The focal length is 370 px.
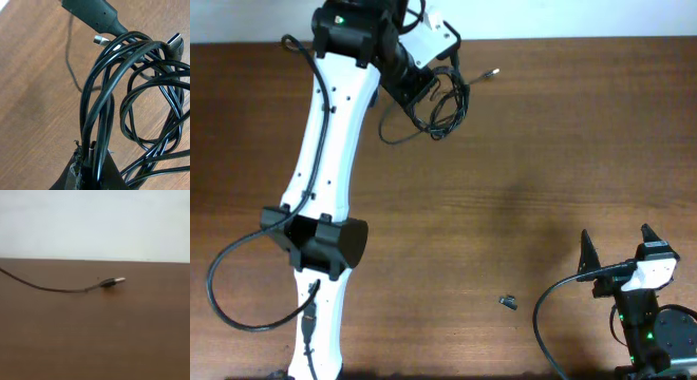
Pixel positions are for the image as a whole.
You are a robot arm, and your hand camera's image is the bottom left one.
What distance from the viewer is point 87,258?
67.9 cm

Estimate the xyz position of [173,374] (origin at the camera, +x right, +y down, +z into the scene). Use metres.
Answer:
(0.078, 0.091, 0.366)

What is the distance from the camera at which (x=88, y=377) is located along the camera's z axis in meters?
0.387

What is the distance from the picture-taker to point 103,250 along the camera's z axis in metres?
0.661

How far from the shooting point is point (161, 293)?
0.530 metres

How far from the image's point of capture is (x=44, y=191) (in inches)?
25.69

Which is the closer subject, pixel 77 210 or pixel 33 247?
pixel 77 210

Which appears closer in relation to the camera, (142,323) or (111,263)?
(142,323)

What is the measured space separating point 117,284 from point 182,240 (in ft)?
0.435

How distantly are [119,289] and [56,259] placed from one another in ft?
0.595

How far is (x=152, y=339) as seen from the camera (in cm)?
42.8

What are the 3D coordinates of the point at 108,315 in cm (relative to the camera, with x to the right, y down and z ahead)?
(1.9, 4.0, 49.7)

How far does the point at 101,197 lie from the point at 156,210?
9.1cm

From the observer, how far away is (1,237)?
721 mm

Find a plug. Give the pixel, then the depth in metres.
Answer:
[110, 282], 0.582 metres

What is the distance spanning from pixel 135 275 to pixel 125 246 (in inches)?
2.69

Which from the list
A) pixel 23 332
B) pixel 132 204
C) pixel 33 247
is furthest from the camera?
pixel 33 247

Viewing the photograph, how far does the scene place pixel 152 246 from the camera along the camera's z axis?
0.627m
